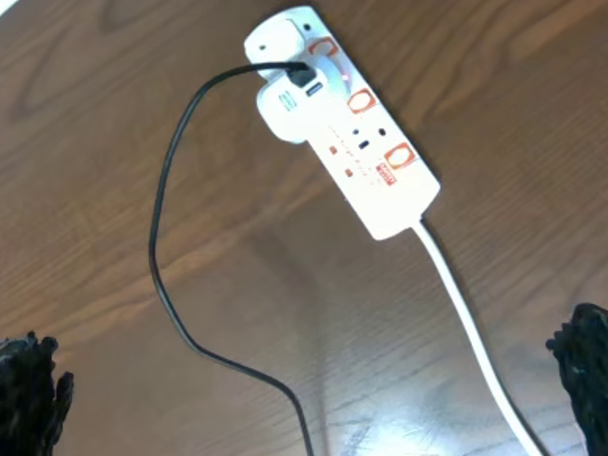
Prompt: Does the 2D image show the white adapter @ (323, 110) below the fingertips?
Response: no

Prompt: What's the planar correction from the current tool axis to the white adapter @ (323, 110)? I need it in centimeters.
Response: right by 2.3 centimeters and down by 4.1 centimeters

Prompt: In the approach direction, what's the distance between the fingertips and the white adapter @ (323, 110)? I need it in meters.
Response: 0.299 meters

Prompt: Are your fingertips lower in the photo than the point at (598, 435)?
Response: no

